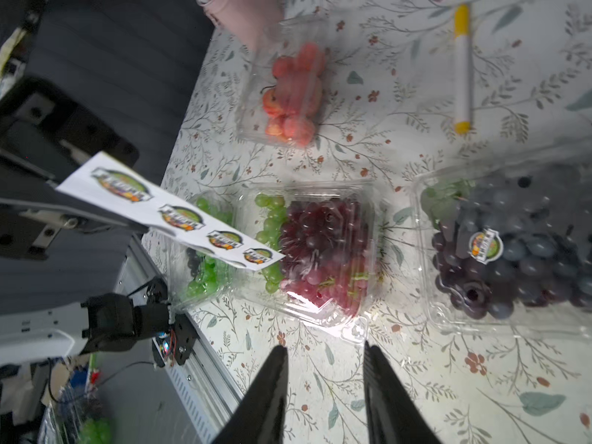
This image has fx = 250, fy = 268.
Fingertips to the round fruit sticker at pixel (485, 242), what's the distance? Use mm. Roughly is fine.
152 mm.
